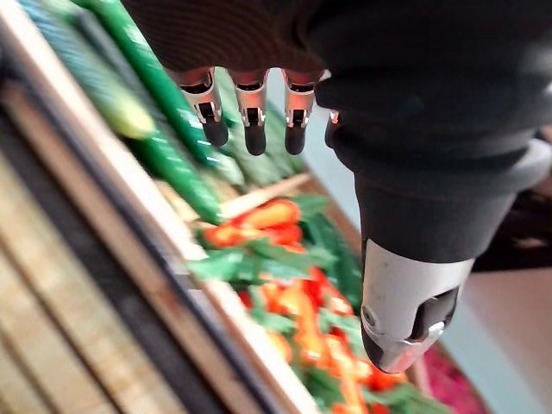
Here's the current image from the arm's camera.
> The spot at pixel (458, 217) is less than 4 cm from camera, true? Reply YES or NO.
NO
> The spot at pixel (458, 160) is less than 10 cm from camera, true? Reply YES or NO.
YES
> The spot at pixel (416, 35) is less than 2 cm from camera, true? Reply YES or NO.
NO
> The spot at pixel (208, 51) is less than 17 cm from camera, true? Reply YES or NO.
YES
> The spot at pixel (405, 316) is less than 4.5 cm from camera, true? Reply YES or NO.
NO
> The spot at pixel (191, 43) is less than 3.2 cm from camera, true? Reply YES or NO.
NO
